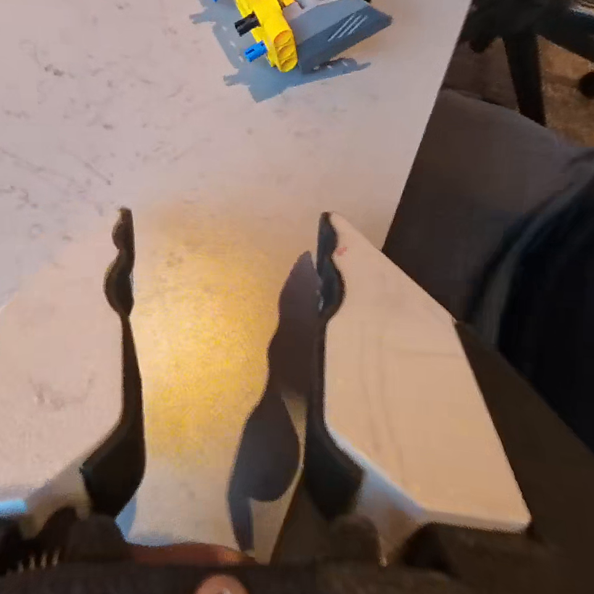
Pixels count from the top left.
pixel (416, 99) depth (from camera):
8 in
pixel (518, 33)-pixel (538, 210) closer to camera:
pixel (538, 210)
pixel (268, 206) distance from lens:
7 in
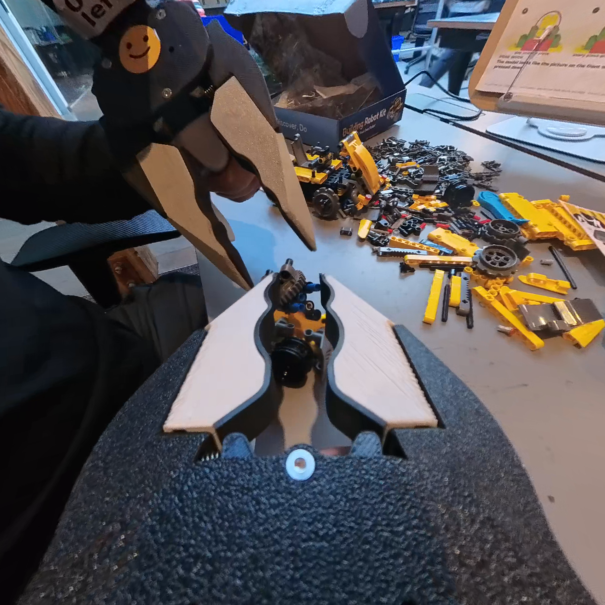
pixel (83, 45) depth (from camera):
173 in
pixel (245, 18)-pixel (278, 220) closer to camera:
pixel (278, 220)
pixel (433, 294) distance from lens:
10 in
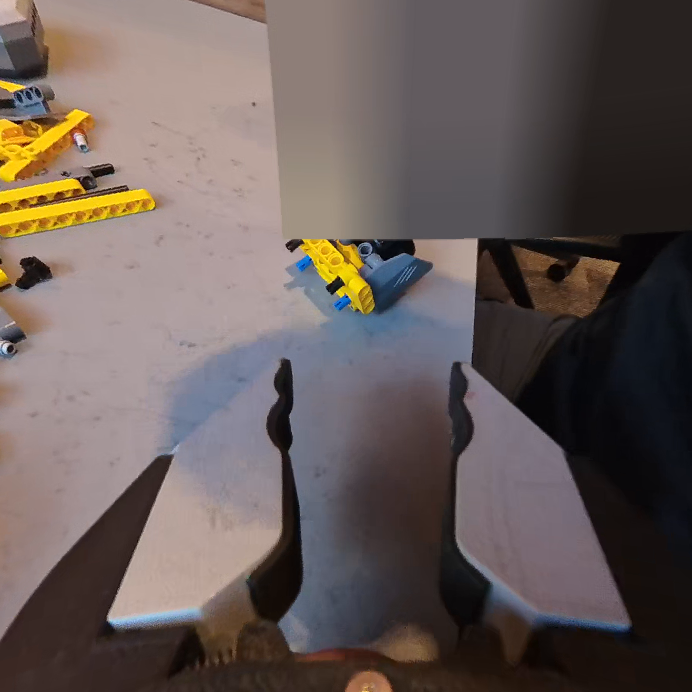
pixel (165, 234) depth (from camera):
10 in
pixel (35, 125)-pixel (195, 349) closer to camera:
pixel (195, 349)
pixel (657, 468) distance from lens:
8 in
